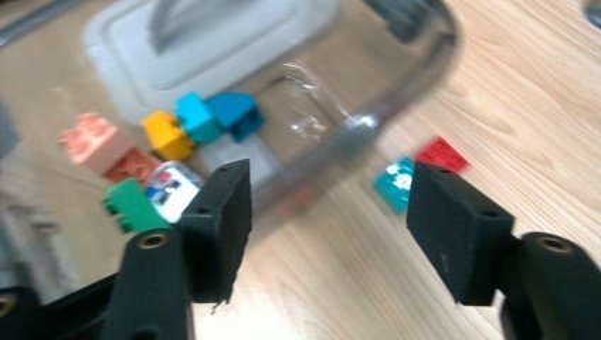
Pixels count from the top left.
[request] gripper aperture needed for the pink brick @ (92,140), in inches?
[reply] Close to 1.5 inches.
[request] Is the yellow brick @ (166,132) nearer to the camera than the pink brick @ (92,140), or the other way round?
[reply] That's the pink brick.
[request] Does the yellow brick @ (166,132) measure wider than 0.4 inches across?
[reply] yes
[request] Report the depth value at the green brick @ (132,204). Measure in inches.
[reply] 8.1 inches.
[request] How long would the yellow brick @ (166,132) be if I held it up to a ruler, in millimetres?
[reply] Around 42 millimetres long.
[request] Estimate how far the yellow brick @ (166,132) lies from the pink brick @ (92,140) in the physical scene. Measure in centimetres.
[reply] Best guess: 5.0 centimetres.
